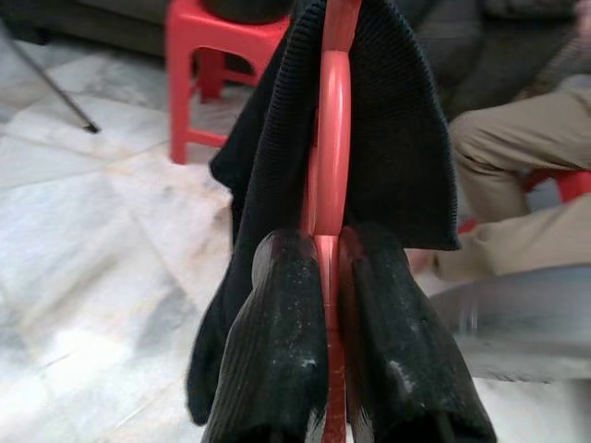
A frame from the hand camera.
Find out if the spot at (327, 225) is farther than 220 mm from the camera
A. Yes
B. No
B.
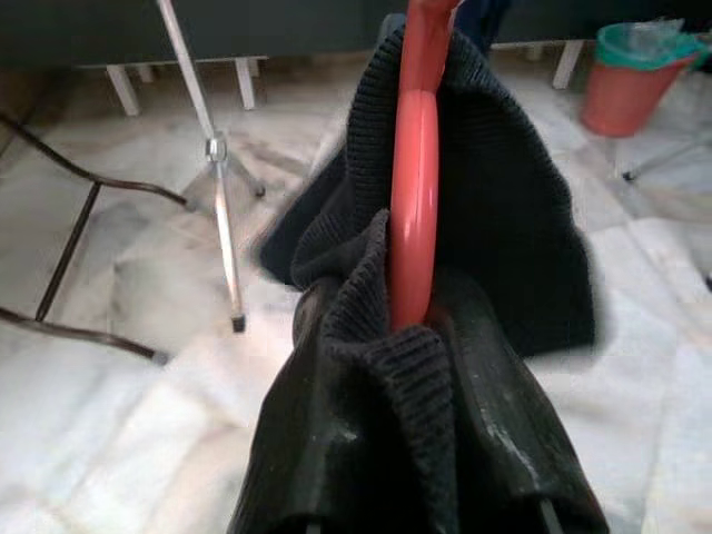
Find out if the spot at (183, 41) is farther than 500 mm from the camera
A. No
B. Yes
B.
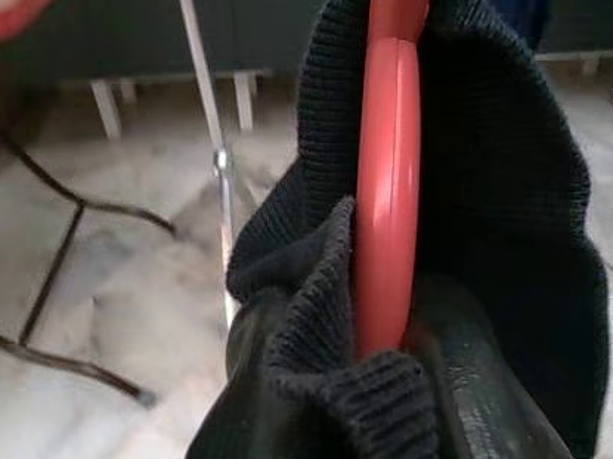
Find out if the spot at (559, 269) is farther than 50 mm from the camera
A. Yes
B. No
A.
